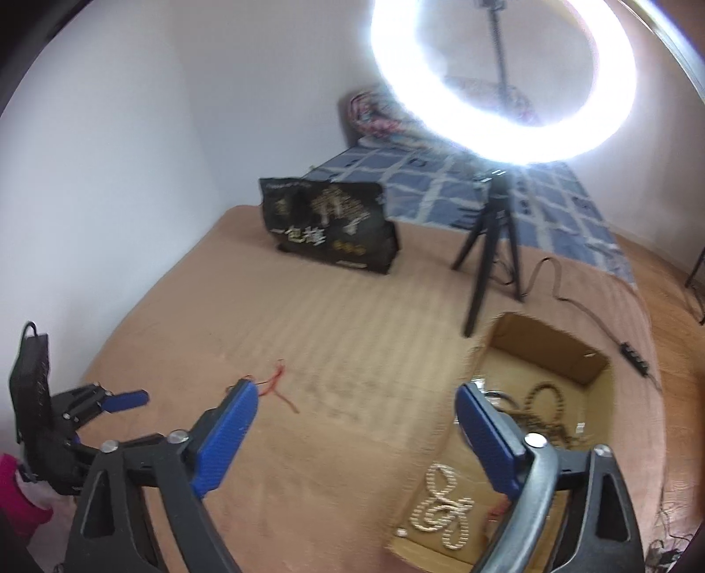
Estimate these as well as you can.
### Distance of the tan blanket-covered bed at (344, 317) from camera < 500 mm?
Yes

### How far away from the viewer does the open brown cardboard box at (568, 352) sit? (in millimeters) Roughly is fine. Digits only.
237

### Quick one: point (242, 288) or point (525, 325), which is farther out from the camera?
point (242, 288)

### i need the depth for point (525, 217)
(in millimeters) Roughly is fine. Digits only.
541

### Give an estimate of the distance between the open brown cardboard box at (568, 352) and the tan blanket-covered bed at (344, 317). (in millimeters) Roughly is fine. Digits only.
294

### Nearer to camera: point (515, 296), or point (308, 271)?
point (515, 296)

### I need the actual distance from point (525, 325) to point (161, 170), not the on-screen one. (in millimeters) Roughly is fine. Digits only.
698

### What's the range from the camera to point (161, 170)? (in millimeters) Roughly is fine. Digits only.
418

